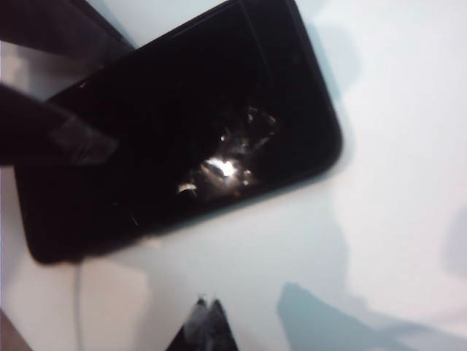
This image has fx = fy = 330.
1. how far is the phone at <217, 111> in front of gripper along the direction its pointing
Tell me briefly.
Estimated 6.7cm.
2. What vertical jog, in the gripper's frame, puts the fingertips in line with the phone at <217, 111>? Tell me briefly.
Around 3.3cm up, I think.
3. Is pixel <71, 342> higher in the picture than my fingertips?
No.
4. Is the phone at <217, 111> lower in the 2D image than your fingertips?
No.
